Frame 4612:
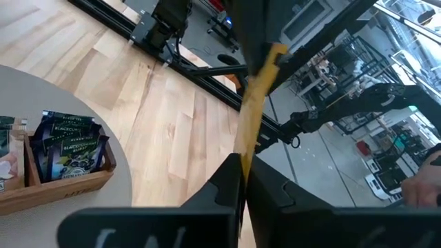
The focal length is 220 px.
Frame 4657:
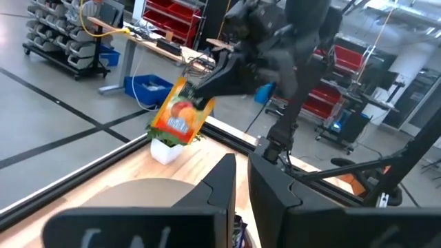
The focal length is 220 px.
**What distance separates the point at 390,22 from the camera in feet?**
12.6 feet

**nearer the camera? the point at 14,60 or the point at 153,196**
the point at 153,196

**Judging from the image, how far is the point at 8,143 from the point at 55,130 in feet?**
1.0 feet

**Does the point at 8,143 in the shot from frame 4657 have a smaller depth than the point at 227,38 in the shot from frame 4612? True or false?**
true

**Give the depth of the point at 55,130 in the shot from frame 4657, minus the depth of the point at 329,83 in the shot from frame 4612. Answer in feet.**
-10.6 feet

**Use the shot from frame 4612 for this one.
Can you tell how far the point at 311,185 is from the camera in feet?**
9.6 feet

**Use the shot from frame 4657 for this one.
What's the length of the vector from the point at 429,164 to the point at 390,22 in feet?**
9.8 feet

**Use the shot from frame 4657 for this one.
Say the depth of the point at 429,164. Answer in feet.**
14.9 feet

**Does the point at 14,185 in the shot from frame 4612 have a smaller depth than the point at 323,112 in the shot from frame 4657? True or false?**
true

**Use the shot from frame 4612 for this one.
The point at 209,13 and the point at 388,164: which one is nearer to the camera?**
the point at 209,13

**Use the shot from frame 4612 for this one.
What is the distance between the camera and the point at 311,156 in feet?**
11.7 feet

